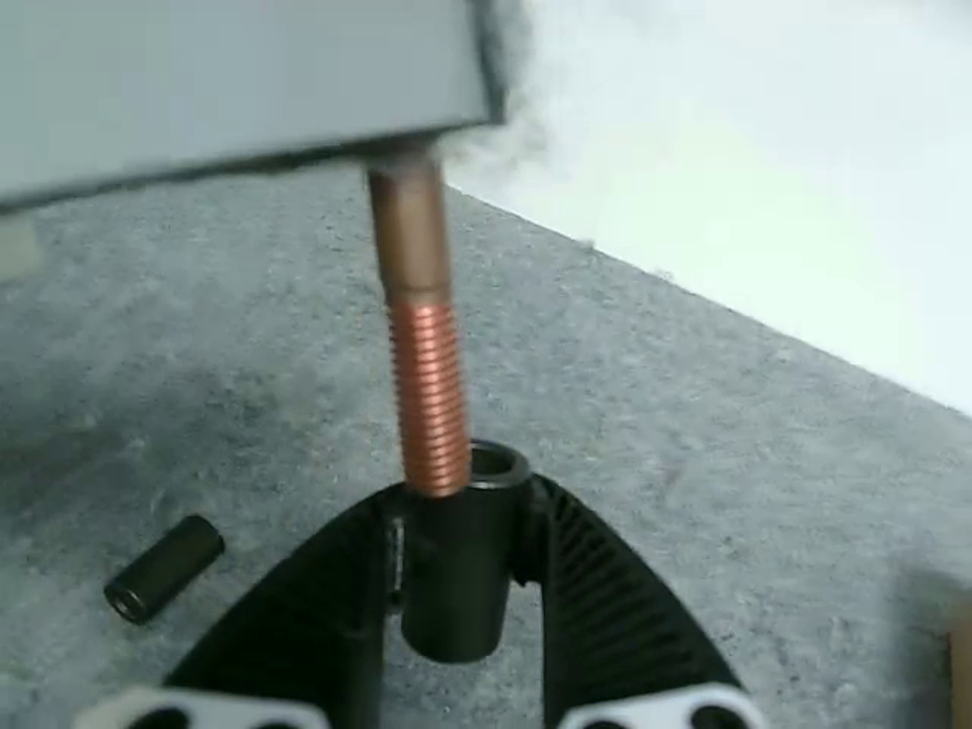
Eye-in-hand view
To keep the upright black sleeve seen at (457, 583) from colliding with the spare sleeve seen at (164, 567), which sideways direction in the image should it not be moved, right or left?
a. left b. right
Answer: a. left
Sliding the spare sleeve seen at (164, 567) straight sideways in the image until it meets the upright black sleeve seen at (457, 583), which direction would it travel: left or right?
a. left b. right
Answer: b. right
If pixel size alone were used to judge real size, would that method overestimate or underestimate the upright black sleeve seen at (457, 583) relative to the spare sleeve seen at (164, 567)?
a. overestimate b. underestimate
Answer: a. overestimate
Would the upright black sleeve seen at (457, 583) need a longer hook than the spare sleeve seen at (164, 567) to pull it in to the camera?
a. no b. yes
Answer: a. no
